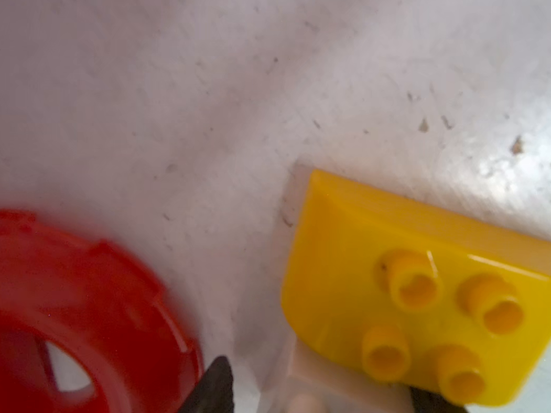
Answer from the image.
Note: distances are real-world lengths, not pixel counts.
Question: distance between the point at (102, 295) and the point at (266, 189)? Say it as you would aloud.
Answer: Two inches

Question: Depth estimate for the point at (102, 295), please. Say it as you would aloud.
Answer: Four inches

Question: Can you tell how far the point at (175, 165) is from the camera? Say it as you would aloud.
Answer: Three inches

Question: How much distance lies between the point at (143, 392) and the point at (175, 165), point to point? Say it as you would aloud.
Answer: Two inches

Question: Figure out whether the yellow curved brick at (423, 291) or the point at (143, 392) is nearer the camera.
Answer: The yellow curved brick at (423, 291)

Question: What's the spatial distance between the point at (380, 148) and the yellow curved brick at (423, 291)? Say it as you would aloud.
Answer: One inch

